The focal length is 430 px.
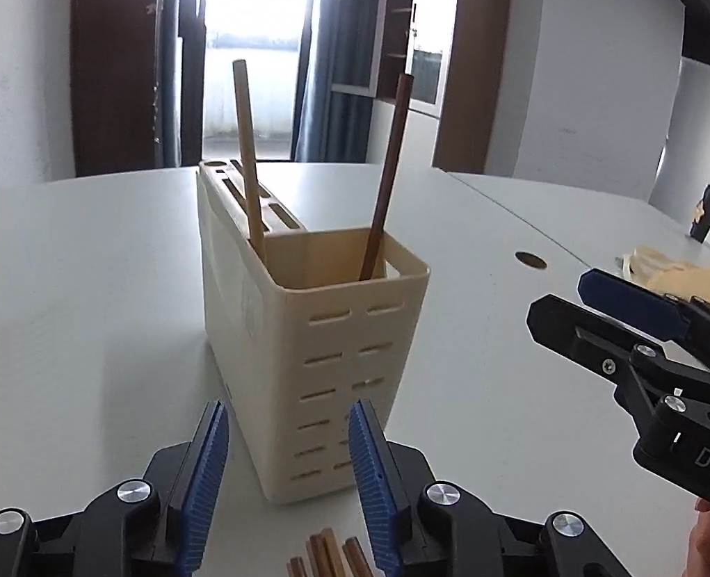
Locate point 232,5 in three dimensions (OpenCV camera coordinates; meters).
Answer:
(-0.737, -1.924, 2.339)

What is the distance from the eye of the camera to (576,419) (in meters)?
0.339

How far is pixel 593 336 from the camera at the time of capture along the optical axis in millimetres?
129

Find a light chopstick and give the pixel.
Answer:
(246, 149)

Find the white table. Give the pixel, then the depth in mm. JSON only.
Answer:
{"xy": [1, 338], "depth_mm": 290}

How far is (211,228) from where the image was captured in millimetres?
255

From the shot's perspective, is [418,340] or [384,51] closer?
[418,340]

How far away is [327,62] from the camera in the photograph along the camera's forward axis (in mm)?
2561

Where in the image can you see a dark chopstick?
(387, 172)

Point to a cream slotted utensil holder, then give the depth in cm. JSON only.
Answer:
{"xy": [316, 366], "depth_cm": 17.7}

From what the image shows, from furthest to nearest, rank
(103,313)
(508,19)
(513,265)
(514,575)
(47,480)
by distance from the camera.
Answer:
(508,19) > (513,265) > (103,313) > (47,480) > (514,575)

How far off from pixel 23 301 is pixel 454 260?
526mm

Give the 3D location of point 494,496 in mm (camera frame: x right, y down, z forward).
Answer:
(101, 140, 260)

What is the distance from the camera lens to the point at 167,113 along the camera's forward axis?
2.399 metres

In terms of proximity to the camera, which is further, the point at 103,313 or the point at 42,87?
the point at 42,87

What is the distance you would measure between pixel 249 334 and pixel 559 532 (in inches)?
6.54

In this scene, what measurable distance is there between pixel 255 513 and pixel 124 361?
0.562 ft

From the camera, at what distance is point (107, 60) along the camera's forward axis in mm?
1479

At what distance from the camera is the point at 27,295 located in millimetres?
350

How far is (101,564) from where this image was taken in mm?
50

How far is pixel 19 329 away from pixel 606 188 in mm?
2922
